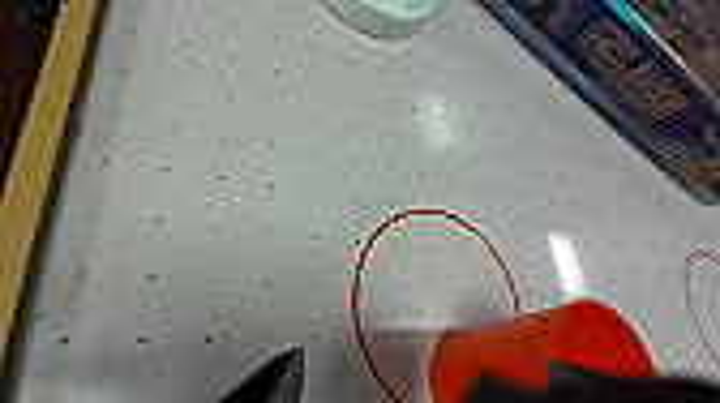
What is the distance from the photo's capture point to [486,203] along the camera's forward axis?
0.928 feet

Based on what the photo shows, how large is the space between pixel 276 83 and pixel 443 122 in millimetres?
128

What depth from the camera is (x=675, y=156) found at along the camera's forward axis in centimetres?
40.9

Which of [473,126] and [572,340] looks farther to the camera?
[473,126]

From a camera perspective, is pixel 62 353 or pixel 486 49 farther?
pixel 486 49

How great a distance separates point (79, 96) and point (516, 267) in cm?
27.6

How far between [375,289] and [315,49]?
0.16 metres

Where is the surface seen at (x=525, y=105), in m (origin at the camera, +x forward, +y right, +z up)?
(0.351, 0.149, 0.087)

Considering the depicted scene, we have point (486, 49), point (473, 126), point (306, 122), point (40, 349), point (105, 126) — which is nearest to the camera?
point (40, 349)

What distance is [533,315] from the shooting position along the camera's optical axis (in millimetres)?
176

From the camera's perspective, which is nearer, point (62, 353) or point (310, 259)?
point (62, 353)

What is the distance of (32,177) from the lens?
147 millimetres

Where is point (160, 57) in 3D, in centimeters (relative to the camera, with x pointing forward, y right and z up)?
(20.8, -10.6, 7.7)

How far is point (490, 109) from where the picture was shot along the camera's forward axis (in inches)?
12.83

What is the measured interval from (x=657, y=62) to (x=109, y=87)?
0.43 metres

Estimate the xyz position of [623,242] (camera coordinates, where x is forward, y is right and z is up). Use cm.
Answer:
(34.7, 23.5, -3.6)

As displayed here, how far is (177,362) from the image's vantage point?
16.4cm

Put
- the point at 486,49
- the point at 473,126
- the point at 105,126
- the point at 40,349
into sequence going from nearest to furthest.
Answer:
the point at 40,349 → the point at 105,126 → the point at 473,126 → the point at 486,49

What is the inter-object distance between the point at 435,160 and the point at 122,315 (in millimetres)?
204

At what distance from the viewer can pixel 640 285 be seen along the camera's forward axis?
0.34 m

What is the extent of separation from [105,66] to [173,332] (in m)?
0.13

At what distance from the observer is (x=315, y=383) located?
187mm

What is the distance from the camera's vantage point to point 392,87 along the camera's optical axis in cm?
28.1
